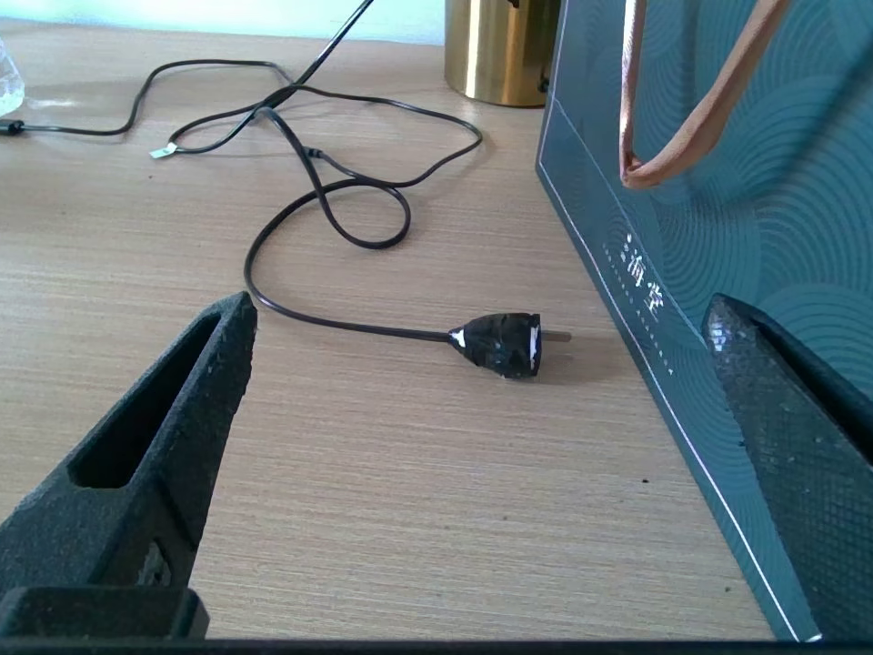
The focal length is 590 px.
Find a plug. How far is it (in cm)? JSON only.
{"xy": [498, 339], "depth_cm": 28.0}
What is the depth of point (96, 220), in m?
0.372
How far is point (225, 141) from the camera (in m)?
0.436
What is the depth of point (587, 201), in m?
0.324
